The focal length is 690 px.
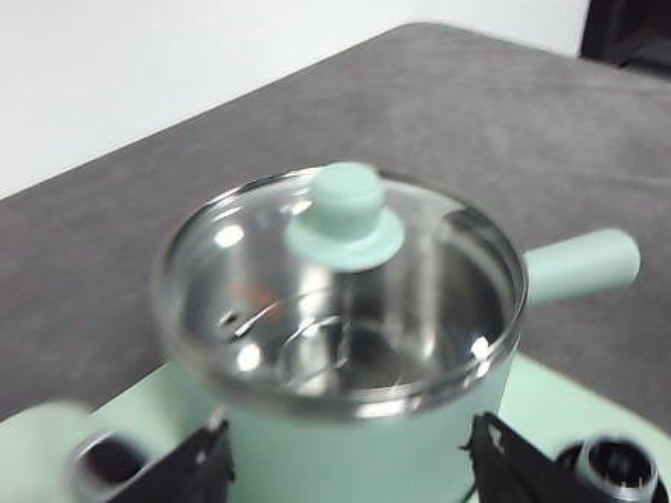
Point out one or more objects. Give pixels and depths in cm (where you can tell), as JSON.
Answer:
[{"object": "lid", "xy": [339, 287]}, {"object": "steamer", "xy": [342, 409], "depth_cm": 23.7}]

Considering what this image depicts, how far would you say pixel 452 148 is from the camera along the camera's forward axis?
0.685m

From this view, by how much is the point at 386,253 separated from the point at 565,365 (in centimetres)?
22.7

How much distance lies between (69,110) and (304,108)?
0.792ft

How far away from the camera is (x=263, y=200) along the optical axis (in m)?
0.330

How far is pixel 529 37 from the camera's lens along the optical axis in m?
1.298

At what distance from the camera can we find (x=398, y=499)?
10.52 inches

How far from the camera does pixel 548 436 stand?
1.090 feet

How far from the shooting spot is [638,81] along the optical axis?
81.3 cm

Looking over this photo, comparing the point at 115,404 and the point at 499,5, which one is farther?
the point at 499,5

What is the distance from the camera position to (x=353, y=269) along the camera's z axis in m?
0.279

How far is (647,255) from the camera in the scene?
1.787 ft

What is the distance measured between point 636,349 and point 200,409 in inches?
12.59

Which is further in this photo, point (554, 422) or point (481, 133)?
point (481, 133)

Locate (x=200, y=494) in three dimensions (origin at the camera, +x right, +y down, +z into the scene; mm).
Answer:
(-20, 36, 102)

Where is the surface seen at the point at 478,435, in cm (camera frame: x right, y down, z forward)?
(2.4, 3.1, 11.4)

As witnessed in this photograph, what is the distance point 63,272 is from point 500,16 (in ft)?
2.974

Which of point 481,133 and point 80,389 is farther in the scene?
point 481,133
